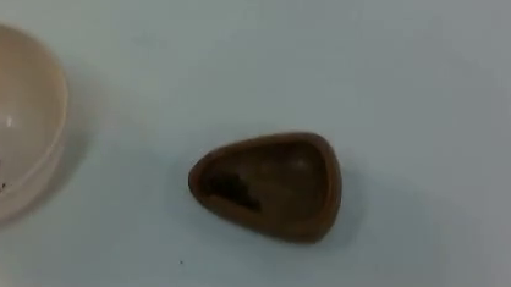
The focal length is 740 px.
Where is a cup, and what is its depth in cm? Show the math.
Pixel: (269, 186)
Endpoints: (190, 188), (340, 188)
Size in pixels = 340 − 190 = 150 px
True size ≈ 9.3 cm
Distance = focal length × true size / size in pixels = 740 × 9.3 / 150 = 45.9 cm
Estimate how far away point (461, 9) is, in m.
0.55
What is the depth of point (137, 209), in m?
0.49
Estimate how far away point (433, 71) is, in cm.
52.7
